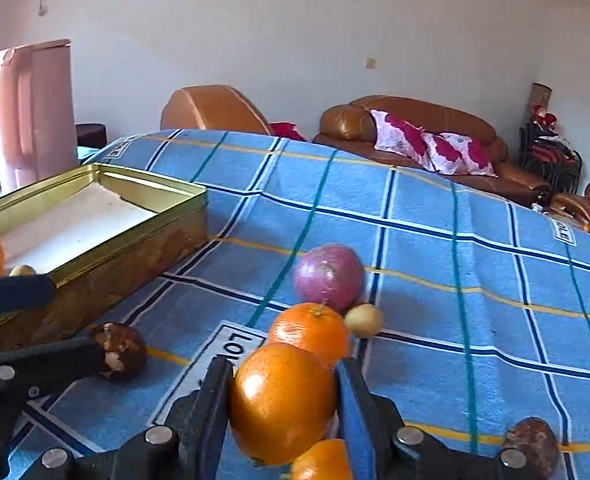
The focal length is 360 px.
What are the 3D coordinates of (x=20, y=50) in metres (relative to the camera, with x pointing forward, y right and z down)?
(0.288, -0.326, -0.244)

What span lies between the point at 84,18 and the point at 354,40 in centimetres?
201.3

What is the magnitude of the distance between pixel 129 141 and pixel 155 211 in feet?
0.63

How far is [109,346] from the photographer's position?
17.2 centimetres

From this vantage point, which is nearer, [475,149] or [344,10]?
[344,10]

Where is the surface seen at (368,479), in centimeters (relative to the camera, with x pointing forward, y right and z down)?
(6.3, 1.7, 5.2)

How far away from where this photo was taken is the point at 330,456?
4.75 inches

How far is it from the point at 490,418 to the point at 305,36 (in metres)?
2.75

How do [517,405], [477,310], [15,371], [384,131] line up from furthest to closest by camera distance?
[384,131] > [477,310] > [517,405] > [15,371]

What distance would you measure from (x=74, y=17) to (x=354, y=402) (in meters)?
2.68

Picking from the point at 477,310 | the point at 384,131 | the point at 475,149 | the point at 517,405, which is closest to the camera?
the point at 517,405

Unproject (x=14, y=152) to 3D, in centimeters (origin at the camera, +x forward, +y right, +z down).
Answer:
(32.9, -34.3, -12.0)

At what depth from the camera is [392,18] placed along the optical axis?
2509mm

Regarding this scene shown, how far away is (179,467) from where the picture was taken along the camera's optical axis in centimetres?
6.4

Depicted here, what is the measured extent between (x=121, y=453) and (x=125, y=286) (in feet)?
0.66

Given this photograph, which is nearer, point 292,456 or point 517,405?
point 292,456

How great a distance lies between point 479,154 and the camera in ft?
8.67

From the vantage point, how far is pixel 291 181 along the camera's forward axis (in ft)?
1.35

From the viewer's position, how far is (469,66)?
115.90 inches

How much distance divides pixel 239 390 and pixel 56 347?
7.4cm

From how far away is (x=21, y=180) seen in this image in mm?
386

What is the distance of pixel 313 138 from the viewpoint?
2.67 m

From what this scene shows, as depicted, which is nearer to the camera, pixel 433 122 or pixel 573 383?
pixel 573 383
